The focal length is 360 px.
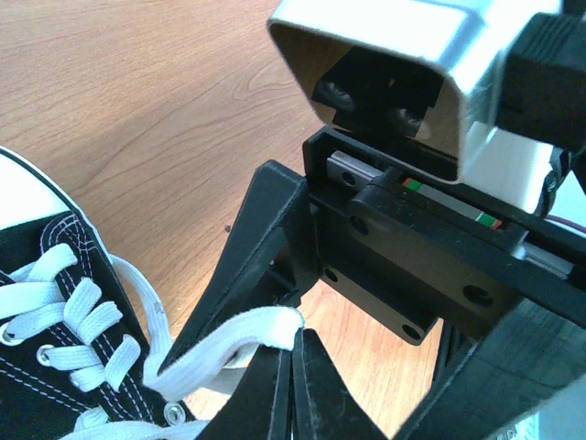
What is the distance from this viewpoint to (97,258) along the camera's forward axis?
0.570 ft

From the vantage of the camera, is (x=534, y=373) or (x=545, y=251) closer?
(x=534, y=373)

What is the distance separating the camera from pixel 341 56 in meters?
0.07

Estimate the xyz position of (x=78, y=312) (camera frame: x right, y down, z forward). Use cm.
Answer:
(-8.4, 3.6, 14.1)

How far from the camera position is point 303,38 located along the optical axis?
0.225 ft

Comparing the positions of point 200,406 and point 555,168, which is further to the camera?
point 200,406

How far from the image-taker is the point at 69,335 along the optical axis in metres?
0.14

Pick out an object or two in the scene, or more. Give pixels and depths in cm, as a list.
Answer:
- shoe [50, 367]: 14.3 cm

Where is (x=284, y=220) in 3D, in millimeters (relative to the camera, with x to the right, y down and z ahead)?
(-2, 0, 116)

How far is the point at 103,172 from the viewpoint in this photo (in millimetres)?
229

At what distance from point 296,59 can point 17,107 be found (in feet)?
0.72

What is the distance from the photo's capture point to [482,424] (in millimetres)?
73

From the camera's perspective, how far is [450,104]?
6.0 cm

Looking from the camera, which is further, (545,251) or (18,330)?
(18,330)

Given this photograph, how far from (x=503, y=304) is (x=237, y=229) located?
0.254 feet

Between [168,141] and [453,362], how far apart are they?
9.73 inches

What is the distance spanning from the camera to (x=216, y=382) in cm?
11.4

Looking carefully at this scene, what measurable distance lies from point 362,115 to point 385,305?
0.08 m
